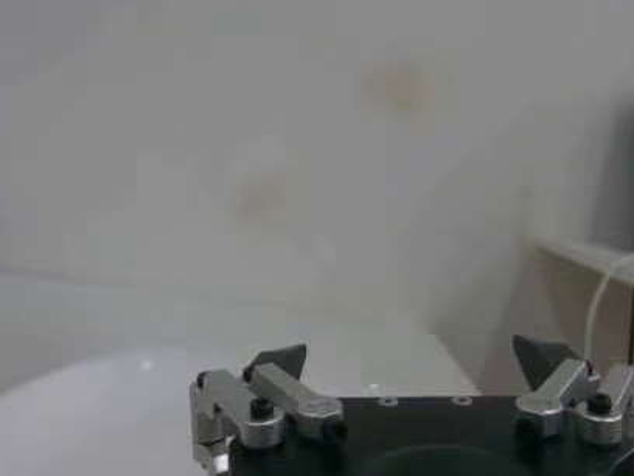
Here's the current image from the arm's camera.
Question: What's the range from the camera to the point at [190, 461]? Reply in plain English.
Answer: The point at [190, 461] sits 34.9cm from the camera.

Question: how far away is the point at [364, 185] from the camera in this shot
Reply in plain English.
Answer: In camera coordinates, the point at [364, 185] has a depth of 69.6cm.

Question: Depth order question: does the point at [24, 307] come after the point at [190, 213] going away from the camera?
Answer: no

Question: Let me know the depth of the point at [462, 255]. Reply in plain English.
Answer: The point at [462, 255] sits 72.3cm from the camera.

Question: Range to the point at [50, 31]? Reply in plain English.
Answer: The camera is separated from the point at [50, 31] by 66.0cm.

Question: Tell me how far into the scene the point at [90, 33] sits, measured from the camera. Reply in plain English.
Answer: From the viewpoint of this photo, the point at [90, 33] is 66.1cm away.

